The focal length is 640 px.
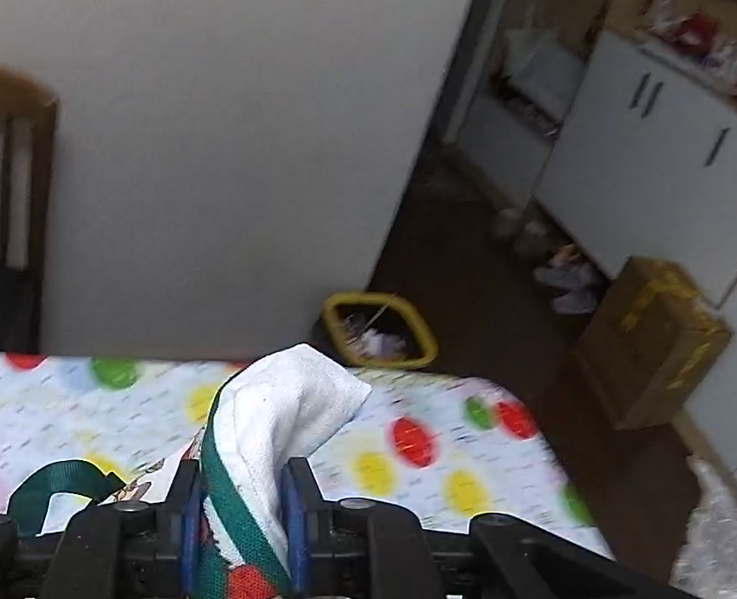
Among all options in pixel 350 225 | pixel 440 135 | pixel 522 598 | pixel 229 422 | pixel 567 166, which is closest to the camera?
pixel 522 598

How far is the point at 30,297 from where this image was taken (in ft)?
3.191

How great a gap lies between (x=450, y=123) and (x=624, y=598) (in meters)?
3.204

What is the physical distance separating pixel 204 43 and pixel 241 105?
0.141m

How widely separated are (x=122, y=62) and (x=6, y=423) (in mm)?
741

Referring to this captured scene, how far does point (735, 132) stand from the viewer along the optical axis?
178.7 cm

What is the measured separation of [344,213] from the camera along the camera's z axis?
1.351 metres

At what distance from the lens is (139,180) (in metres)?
1.106

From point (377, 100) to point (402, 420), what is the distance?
2.636 ft

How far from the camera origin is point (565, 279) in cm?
245.9

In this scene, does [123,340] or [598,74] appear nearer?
[123,340]

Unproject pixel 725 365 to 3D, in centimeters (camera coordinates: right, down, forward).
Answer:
(118.2, 19.6, 184.7)

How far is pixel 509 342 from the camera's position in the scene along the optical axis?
2085 millimetres

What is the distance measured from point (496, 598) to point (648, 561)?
5.728 feet

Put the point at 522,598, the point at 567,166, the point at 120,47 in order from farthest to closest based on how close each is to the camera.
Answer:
the point at 567,166 > the point at 120,47 > the point at 522,598

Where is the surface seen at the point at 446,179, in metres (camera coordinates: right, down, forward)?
(0.370, -0.554, 2.935)

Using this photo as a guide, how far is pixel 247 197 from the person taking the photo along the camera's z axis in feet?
4.026

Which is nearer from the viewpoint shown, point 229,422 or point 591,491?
point 229,422

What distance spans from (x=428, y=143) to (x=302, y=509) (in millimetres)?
3166

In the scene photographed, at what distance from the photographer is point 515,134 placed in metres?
2.785

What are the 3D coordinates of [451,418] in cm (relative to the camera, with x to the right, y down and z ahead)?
(7.9, 10.9, 58.5)

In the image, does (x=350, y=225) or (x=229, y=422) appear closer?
(x=229, y=422)

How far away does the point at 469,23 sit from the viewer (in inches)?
112.56
